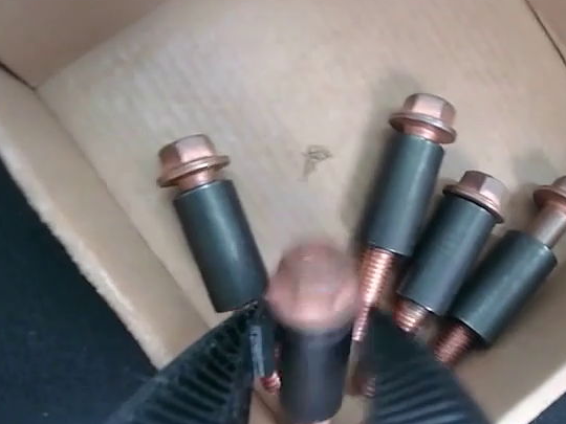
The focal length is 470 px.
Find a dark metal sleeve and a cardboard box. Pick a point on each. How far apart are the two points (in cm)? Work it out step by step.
Dark metal sleeve: at (220, 239), depth ≈ 13.6 cm
Cardboard box: at (274, 73), depth ≈ 15.4 cm
Offset across the image ≈ 5.5 cm
Depth offset = 15.4 − 13.6 = 1.8 cm
Total distance = √(offset across the image² + depth offset²) = √(5.5² + 1.8²) = 5.8 cm
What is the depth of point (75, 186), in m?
0.123
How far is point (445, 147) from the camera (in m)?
0.163
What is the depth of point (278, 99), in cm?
15.4
